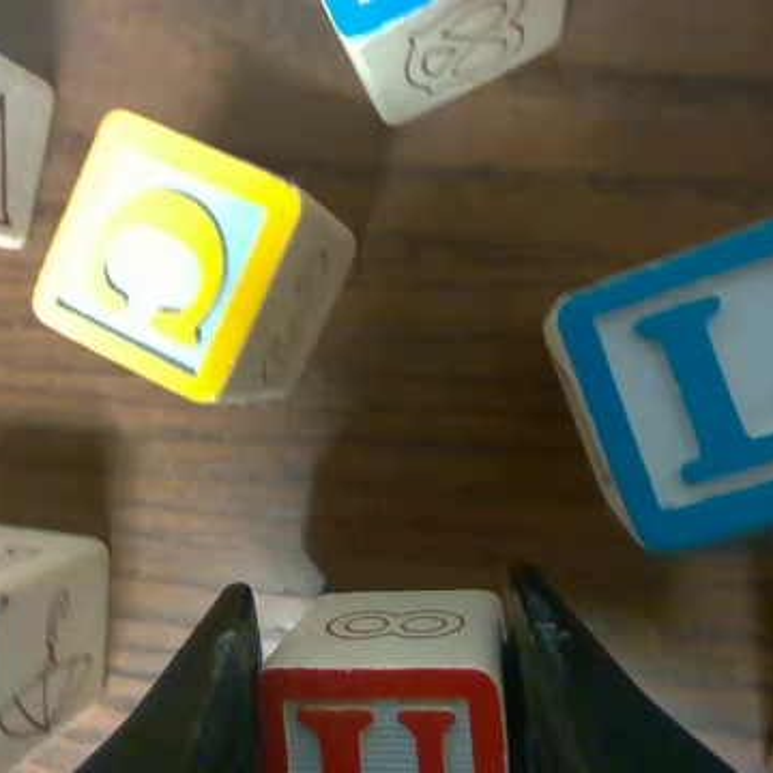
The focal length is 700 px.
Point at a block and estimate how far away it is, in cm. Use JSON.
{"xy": [200, 258], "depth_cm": 8.7}
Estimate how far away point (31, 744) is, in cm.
10.4
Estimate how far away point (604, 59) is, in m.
0.105
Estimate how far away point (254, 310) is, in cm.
8.6
